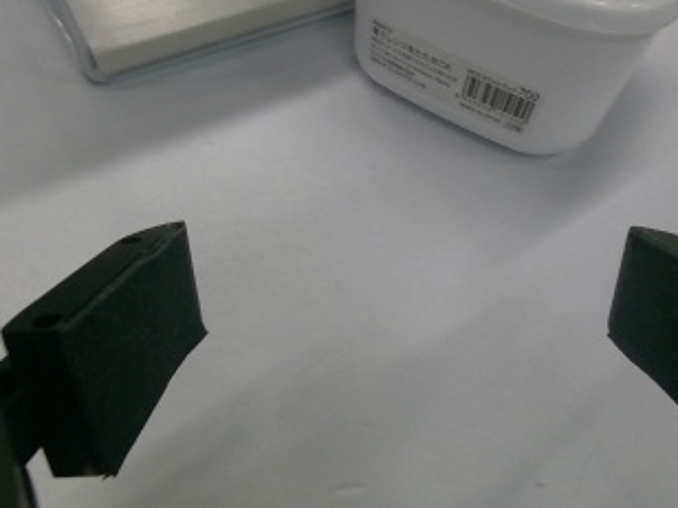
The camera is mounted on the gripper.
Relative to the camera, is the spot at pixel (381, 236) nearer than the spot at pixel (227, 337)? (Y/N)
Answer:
N.
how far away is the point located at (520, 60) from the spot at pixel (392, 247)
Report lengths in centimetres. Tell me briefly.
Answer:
Somewhere around 7.6 centimeters.
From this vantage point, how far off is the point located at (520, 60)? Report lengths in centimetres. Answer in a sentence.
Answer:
The camera is 15.5 centimeters from the point located at (520, 60).
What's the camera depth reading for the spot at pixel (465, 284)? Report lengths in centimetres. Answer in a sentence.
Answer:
I'd estimate 14.6 centimeters.
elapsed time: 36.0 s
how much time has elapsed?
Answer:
36.0 s
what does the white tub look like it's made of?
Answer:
plastic
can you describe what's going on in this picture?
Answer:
two dark gripper fingers reach in from the left and right over a plain white surface. a white plastic tub with a barcode label sits at the top right, and part of a flat, pale object with a clear edge shows at the top left. the space between the fingers is empty.
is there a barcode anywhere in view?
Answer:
yes, there is
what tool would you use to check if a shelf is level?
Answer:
a spirit level
